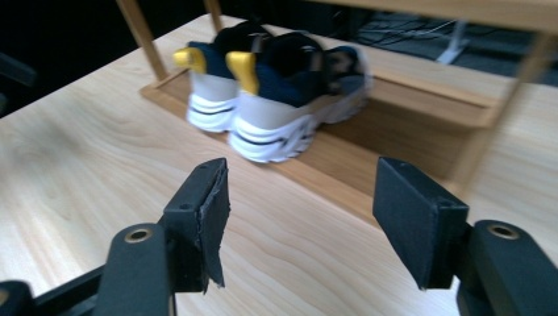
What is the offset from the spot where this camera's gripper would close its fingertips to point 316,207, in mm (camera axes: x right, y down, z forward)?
(28, 42, 168)

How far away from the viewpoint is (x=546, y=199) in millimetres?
253

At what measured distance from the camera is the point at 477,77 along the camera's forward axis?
38.2 cm

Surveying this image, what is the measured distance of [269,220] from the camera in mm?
278

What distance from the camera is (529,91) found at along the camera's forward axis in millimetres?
349

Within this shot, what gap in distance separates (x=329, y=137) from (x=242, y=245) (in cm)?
16.0

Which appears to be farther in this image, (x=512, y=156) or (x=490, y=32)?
(x=490, y=32)

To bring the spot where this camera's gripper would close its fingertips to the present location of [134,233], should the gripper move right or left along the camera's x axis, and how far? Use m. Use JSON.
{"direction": "left", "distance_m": 0.042}

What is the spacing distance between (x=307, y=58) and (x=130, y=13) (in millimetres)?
289

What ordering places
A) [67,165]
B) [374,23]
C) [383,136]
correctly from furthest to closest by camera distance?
[374,23], [67,165], [383,136]

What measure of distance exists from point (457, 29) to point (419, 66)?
4.592 feet

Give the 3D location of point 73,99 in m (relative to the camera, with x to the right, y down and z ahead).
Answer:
(-0.359, -0.102, 0.496)

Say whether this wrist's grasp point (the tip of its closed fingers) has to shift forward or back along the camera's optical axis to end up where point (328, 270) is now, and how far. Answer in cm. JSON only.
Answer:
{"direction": "forward", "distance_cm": 12.5}

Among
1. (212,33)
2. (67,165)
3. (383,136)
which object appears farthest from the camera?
(212,33)

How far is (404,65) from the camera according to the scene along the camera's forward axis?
0.422 meters

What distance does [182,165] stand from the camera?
13.63 inches

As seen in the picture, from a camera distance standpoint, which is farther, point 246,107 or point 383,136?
point 383,136

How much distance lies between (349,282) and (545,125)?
28.2 cm

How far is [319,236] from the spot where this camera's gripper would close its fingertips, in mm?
163

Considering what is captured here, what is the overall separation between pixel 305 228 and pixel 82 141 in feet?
1.149

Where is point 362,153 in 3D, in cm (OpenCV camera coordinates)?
(9.3, -0.5, 31.5)

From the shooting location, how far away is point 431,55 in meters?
1.555

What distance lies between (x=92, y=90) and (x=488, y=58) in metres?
1.747

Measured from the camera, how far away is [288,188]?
30.0 cm

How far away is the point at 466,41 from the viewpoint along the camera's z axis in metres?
1.598

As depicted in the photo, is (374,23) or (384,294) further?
(374,23)

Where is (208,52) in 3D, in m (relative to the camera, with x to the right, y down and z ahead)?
(-0.076, -0.115, 0.311)
